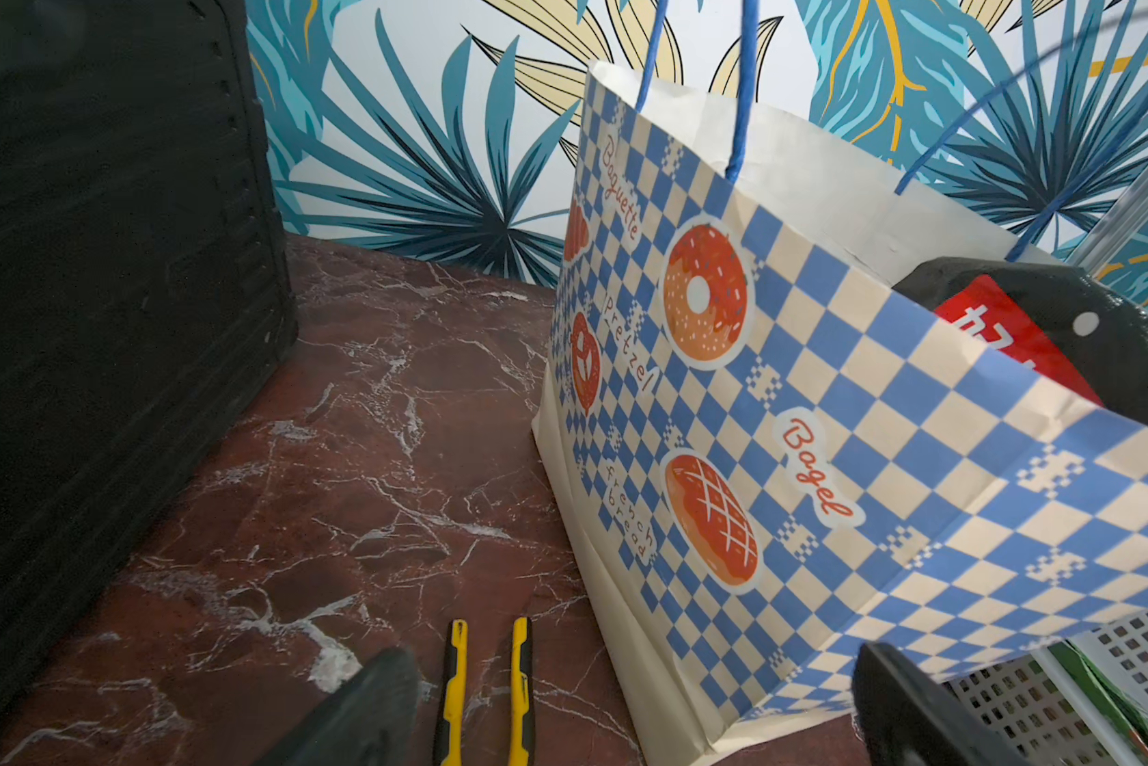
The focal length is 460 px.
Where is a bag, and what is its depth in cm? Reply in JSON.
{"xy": [824, 479], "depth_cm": 13.4}
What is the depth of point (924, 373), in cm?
10.9
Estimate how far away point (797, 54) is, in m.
0.530
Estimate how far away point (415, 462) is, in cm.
36.5
